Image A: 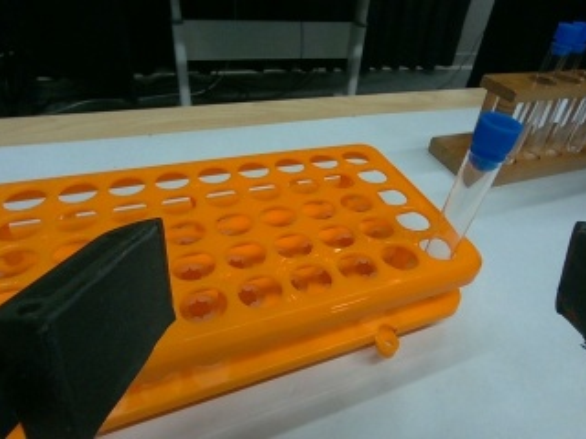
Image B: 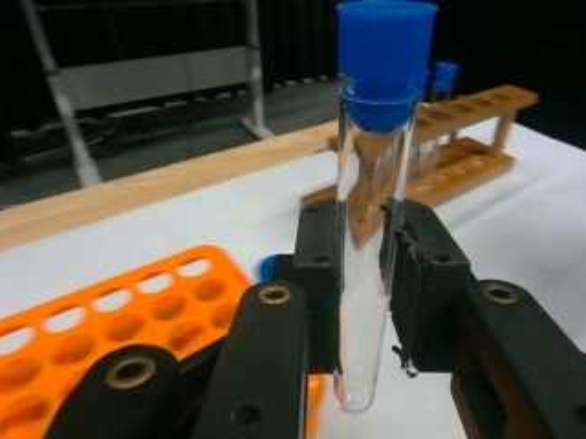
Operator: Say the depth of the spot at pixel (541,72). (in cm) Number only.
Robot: 91.9
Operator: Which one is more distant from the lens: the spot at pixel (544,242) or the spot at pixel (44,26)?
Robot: spot at pixel (44,26)
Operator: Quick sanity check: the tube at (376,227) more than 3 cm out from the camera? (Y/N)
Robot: Y
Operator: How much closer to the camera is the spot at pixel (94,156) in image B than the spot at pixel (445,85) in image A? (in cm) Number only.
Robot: 60.8
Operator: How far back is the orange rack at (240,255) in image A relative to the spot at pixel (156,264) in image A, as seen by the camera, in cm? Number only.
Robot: 10.3
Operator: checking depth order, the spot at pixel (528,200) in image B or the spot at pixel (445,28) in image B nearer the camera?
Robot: spot at pixel (528,200) in image B
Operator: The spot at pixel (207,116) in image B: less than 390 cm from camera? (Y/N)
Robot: Y
